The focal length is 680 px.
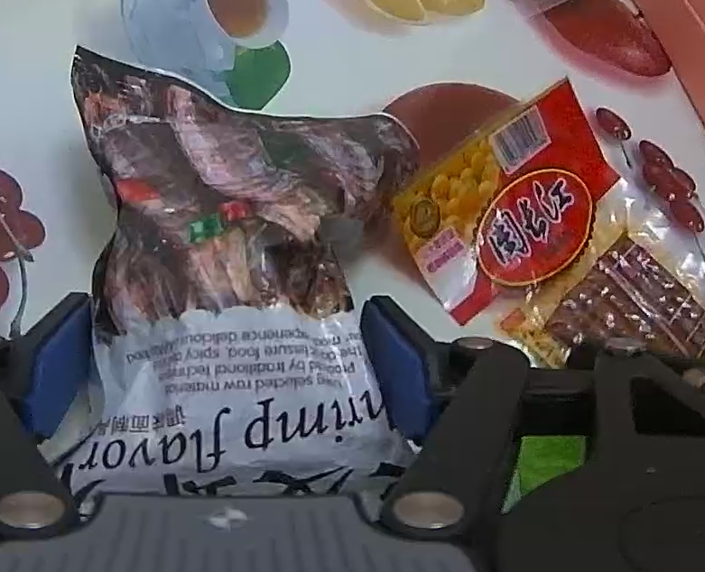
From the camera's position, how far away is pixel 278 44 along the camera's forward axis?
0.25 m

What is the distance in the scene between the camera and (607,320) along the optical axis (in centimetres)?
20.6

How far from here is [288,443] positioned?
11.9cm

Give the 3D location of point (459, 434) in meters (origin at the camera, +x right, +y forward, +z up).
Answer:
(0.014, 0.083, -0.019)

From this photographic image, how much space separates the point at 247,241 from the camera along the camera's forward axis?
13.8 centimetres

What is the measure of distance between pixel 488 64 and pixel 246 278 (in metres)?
0.19

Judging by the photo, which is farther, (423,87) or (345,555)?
(423,87)

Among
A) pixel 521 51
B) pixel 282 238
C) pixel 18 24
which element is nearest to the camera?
pixel 282 238

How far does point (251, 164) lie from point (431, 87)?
0.12 meters

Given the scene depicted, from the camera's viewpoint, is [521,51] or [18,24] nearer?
[18,24]

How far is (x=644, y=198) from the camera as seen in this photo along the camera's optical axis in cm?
25.6

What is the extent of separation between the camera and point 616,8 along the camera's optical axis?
35.0 centimetres

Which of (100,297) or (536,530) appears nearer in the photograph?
(536,530)

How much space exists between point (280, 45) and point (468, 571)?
0.738 feet

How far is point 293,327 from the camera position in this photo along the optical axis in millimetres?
130

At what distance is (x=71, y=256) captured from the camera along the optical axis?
170 mm

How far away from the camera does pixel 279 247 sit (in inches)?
5.44

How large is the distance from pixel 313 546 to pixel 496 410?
0.120ft

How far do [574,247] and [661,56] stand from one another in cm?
19.4

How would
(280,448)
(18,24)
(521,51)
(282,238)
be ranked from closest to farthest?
1. (280,448)
2. (282,238)
3. (18,24)
4. (521,51)

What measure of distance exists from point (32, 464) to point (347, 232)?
4.02 inches

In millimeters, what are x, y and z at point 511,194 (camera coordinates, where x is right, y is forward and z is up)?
(50, 206, 27)

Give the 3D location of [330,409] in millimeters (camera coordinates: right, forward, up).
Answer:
(-3, 124, -23)
